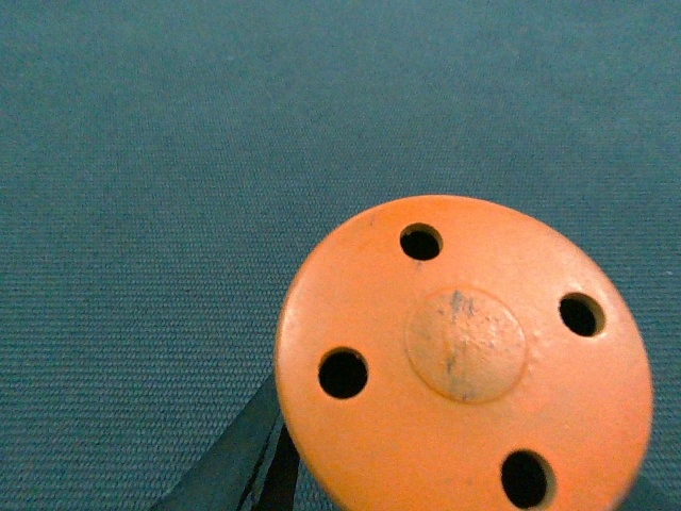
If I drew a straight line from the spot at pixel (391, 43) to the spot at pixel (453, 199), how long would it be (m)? 0.255 m.
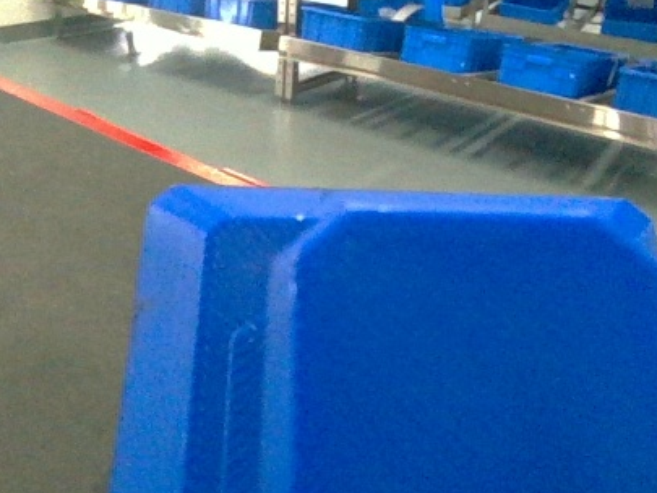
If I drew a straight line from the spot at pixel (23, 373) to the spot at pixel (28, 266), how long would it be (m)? 0.136 m.
